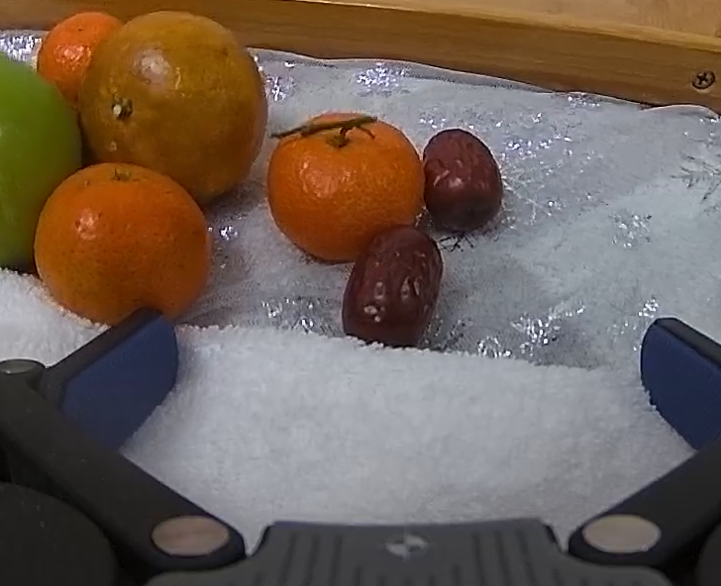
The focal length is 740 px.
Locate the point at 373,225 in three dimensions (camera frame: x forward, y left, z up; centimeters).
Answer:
(17.7, -0.3, 1.6)

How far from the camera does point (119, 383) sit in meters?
0.116

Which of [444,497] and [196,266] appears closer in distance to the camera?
[444,497]

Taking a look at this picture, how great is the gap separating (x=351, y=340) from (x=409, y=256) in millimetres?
23

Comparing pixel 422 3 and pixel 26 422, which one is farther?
pixel 422 3

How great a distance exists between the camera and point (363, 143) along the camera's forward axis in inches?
7.02

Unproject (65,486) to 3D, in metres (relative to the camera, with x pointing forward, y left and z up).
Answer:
(0.070, 0.030, -0.021)

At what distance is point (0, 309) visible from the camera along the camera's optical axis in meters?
0.161

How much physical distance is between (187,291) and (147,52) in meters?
0.065

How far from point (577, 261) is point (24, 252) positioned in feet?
0.461

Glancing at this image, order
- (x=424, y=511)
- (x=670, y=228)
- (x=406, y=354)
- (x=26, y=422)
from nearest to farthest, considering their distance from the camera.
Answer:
(x=26, y=422), (x=424, y=511), (x=406, y=354), (x=670, y=228)

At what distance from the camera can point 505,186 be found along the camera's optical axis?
0.206 meters

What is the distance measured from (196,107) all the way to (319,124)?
0.104 feet

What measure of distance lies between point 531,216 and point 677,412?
83mm

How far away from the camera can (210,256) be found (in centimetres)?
17.0

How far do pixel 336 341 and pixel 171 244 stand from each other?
0.042 m

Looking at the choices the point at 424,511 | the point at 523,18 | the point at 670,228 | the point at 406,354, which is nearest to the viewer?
the point at 424,511

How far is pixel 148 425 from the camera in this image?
13.7 cm

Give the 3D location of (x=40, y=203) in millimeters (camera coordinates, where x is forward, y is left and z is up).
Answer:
(168, 78, 19)

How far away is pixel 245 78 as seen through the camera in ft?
0.610

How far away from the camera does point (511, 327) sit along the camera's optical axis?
0.169 m

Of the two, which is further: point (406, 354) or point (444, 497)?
point (406, 354)

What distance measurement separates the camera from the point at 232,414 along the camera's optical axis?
0.143 meters
